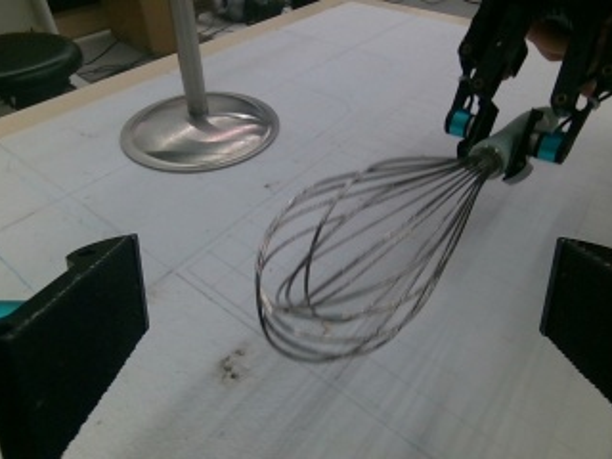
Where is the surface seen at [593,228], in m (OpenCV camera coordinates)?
(0.210, -0.001, 0.302)

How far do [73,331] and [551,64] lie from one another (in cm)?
62.3

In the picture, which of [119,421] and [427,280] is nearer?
[119,421]

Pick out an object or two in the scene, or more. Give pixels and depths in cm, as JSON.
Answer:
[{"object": "whisk", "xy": [356, 262], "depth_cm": 27.4}]

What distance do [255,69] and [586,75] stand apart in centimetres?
37.0

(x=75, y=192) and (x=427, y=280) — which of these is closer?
(x=427, y=280)

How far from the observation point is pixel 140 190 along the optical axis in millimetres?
326

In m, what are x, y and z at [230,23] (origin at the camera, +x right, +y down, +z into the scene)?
(-0.436, -1.184, 2.378)

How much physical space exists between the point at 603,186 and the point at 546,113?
16.5 centimetres

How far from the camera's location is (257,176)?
342 millimetres

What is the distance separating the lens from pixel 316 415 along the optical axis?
0.20 m

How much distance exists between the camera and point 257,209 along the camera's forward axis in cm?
31.1

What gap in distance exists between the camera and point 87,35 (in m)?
2.37

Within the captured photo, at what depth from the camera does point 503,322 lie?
242mm

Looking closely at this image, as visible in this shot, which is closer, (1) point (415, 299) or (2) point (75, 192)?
(1) point (415, 299)

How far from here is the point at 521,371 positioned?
0.718ft

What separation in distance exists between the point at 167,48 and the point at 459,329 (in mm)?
2298

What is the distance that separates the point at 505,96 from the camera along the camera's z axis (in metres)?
0.46
